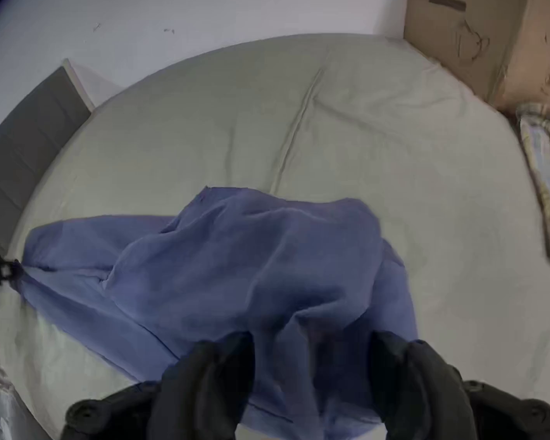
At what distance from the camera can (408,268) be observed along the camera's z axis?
0.477 feet

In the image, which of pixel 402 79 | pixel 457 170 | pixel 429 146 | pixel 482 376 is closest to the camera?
pixel 482 376

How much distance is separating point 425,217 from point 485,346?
0.126 metres

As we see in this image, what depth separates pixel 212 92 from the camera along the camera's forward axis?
1.255 feet

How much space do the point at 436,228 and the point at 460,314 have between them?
0.078 metres

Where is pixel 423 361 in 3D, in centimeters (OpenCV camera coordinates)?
(5.9, 5.7, 6.3)

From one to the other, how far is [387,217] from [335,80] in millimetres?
291

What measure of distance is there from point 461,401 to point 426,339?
0.312ft

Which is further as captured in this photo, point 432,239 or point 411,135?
point 411,135

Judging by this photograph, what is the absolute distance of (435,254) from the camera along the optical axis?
0.146 meters

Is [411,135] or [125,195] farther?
[125,195]

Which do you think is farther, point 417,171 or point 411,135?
point 411,135

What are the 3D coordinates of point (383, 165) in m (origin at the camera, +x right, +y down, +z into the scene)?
(0.109, -0.059, 0.205)

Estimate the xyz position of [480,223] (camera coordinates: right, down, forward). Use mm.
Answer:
(198, -3, 150)

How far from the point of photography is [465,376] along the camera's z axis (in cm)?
8.8

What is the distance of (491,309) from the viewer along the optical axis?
10.8 cm

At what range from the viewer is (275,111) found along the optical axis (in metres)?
0.292

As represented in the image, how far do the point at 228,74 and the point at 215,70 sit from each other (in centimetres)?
8.1

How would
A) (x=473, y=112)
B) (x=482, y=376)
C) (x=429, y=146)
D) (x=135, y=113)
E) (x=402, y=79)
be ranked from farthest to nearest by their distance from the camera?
(x=135, y=113)
(x=402, y=79)
(x=473, y=112)
(x=429, y=146)
(x=482, y=376)

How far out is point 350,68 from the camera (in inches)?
14.32

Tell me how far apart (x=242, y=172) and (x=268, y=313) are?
14.5 cm

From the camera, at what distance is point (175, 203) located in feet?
0.741

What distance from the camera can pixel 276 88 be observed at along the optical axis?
0.339 metres
